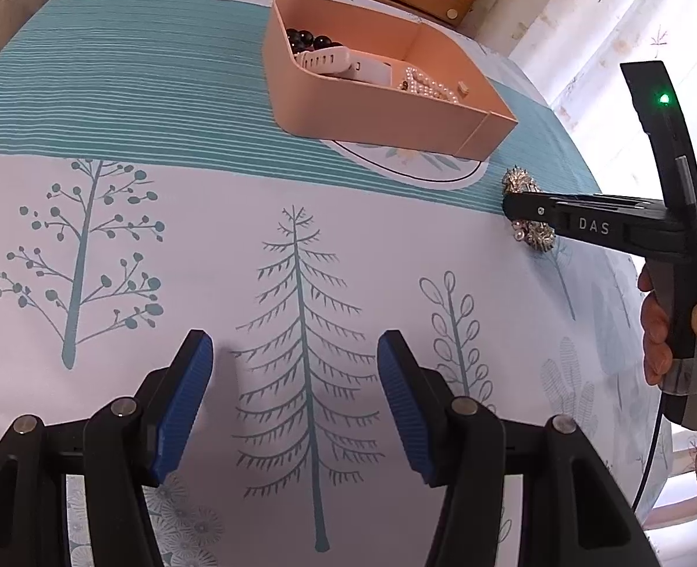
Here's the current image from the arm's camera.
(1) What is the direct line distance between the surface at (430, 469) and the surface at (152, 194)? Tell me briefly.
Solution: Around 16.0 cm, point to point.
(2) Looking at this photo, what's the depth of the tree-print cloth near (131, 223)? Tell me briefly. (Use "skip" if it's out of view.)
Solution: Depth: 13.9 cm.
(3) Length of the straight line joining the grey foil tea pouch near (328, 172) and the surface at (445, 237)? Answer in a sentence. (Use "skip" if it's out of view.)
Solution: skip
